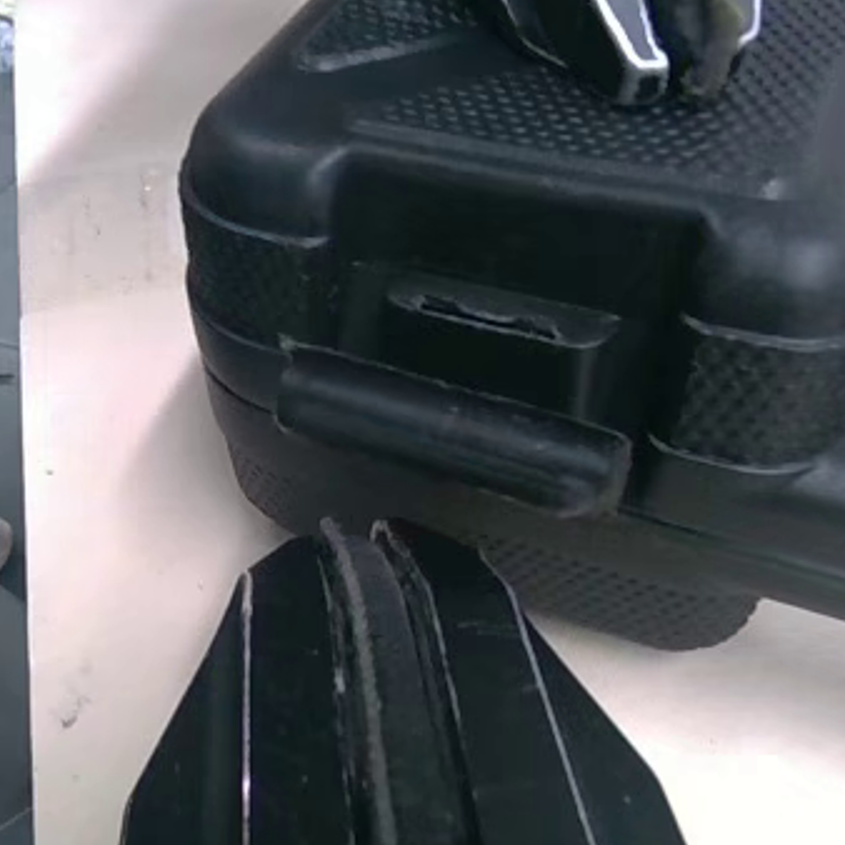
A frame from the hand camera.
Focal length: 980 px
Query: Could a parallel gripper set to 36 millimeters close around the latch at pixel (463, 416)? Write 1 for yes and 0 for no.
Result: 1
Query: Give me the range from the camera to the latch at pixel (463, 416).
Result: 0.086 meters
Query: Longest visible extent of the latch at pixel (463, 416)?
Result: 0.033 meters
